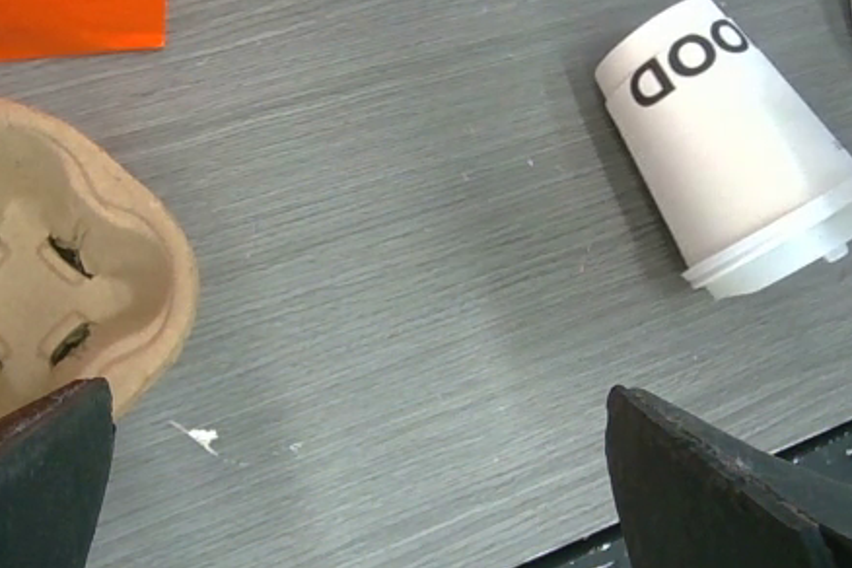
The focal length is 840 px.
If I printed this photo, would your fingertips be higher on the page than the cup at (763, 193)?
No.
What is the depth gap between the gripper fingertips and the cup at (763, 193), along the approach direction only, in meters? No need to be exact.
About 0.16 m.
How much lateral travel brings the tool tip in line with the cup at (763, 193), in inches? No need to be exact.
It comes to 6 in to the right.
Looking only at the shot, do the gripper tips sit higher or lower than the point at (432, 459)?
In the shot, the gripper tips appear higher than the point at (432, 459).
